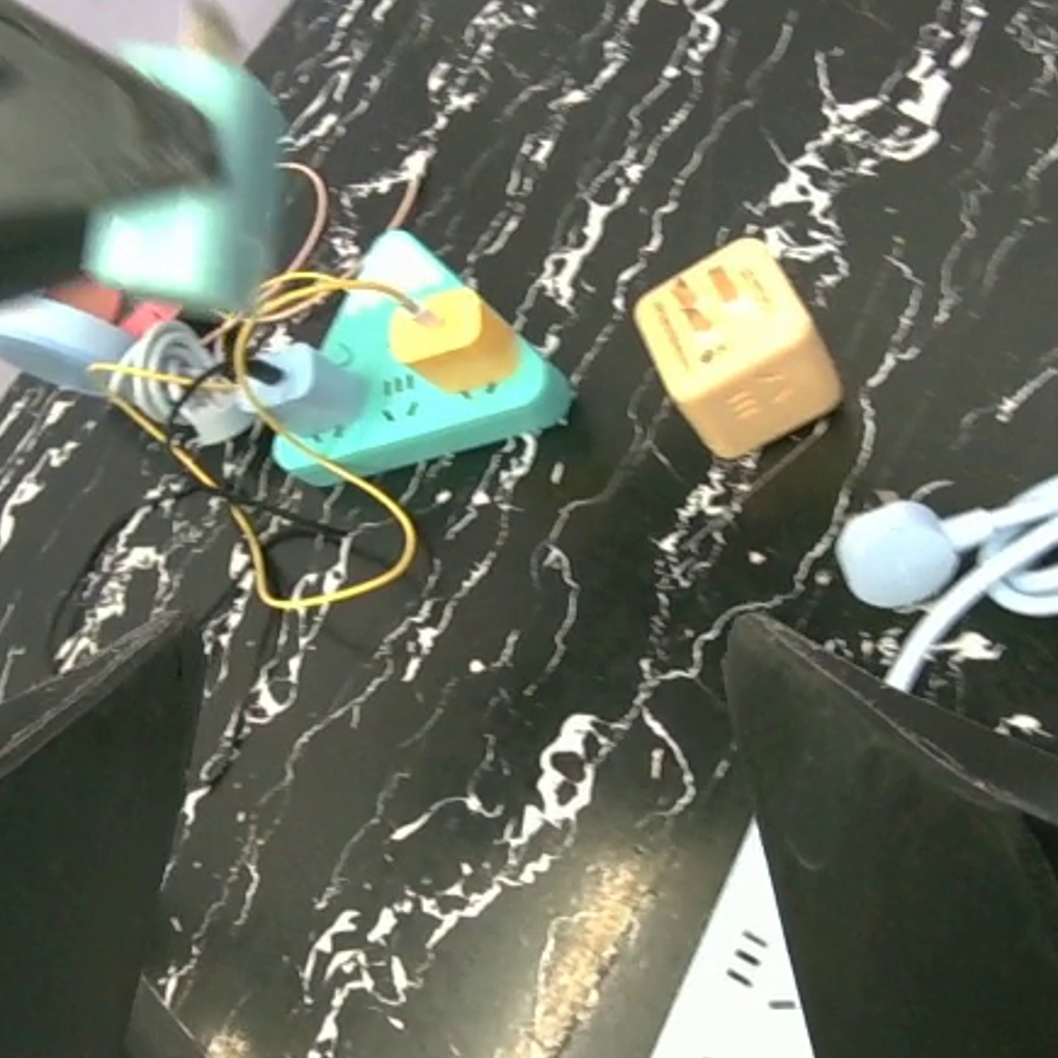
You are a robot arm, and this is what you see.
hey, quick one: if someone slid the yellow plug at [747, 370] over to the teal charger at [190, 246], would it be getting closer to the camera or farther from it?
closer

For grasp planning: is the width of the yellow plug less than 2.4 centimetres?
no

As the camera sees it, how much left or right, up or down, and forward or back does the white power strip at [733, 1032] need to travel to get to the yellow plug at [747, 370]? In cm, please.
right 2.3 centimetres, up 20.9 centimetres and forward 6.5 centimetres

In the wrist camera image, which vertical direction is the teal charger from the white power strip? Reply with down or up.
up

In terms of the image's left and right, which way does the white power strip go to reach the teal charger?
left

